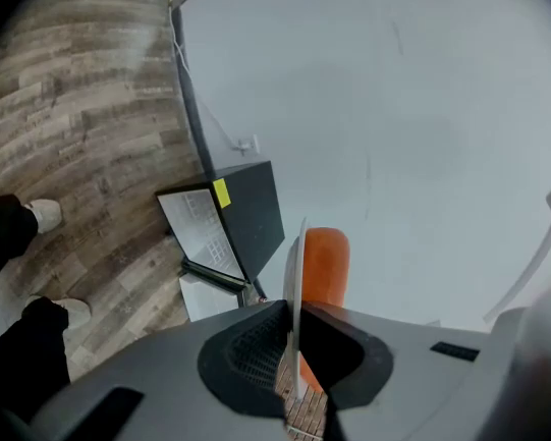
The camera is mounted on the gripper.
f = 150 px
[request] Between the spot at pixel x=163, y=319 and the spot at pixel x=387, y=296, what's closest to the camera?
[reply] the spot at pixel x=163, y=319
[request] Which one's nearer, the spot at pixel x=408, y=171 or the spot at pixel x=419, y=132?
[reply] the spot at pixel x=419, y=132
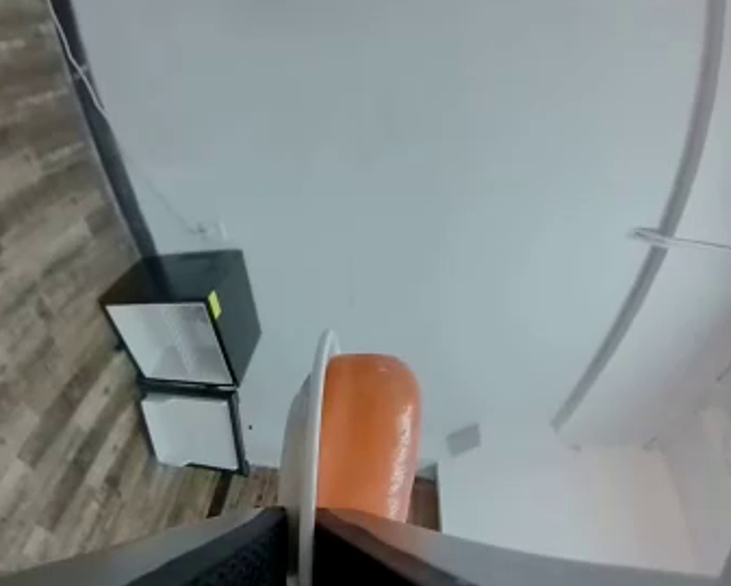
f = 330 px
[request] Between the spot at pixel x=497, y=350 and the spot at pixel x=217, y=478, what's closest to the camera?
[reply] the spot at pixel x=497, y=350
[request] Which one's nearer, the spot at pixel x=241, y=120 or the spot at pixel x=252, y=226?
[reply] the spot at pixel x=241, y=120
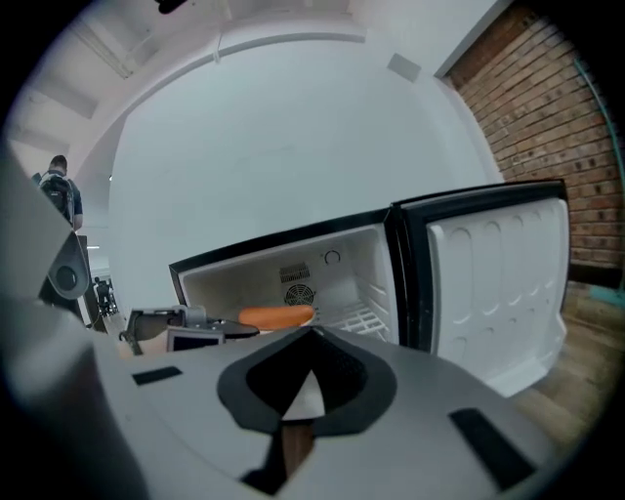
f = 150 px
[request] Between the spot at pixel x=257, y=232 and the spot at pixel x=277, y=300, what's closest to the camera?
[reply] the spot at pixel x=277, y=300
